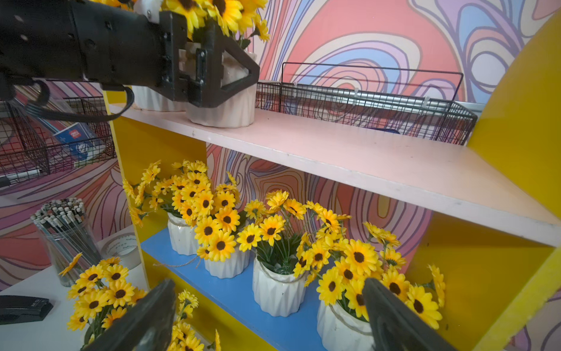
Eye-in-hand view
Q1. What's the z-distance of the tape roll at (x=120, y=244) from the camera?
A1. 55.8 centimeters

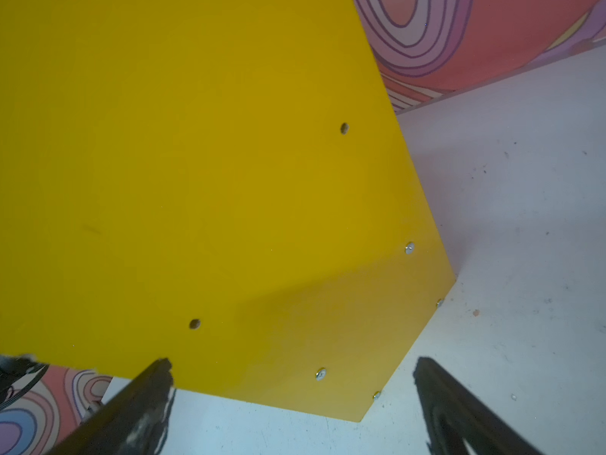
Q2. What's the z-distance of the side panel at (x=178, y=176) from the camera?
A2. 10.0 centimeters

